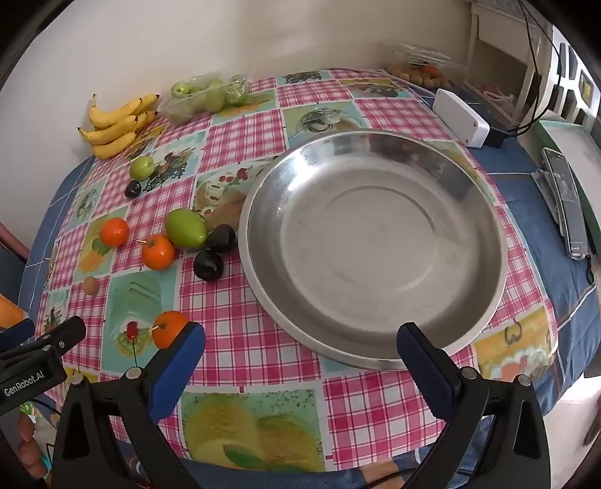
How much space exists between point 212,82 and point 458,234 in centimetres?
53.0

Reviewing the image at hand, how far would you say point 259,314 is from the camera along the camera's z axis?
0.18 metres

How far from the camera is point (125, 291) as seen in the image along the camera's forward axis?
0.684 feet

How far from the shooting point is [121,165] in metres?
0.34

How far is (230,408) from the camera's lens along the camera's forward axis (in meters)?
0.14

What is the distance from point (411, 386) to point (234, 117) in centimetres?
43.3

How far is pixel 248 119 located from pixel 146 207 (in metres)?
0.21

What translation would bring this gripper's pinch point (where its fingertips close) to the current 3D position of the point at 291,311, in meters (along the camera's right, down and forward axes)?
(-0.007, 0.001, 0.030)

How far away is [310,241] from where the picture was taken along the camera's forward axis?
20.6cm

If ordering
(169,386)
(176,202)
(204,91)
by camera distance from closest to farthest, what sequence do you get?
(169,386)
(176,202)
(204,91)

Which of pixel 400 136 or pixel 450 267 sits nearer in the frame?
pixel 450 267

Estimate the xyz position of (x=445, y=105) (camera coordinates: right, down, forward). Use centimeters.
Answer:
(23.7, -24.8, 25.7)

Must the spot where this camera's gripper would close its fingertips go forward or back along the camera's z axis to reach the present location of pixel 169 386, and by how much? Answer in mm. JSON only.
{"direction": "back", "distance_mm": 63}

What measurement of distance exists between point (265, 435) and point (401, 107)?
1.506 ft

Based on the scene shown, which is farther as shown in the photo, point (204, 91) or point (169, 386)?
point (204, 91)

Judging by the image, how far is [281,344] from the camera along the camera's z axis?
0.554ft

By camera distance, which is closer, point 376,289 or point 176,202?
point 376,289

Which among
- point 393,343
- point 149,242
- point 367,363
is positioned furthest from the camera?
point 149,242

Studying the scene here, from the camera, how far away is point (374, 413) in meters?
0.13

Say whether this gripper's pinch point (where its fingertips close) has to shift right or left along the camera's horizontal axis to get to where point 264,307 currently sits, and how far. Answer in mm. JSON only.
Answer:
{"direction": "left", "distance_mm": 24}

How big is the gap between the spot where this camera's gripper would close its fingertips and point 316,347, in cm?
2.0

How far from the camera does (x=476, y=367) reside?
0.429ft

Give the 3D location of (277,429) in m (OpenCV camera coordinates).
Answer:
(-0.016, 0.125, 0.134)

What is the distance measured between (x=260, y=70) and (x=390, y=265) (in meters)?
0.51

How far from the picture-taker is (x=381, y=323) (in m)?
0.17

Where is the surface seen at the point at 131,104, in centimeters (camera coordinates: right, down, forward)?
(-39.4, -36.0, 33.9)

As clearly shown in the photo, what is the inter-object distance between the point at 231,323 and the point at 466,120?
39.5cm
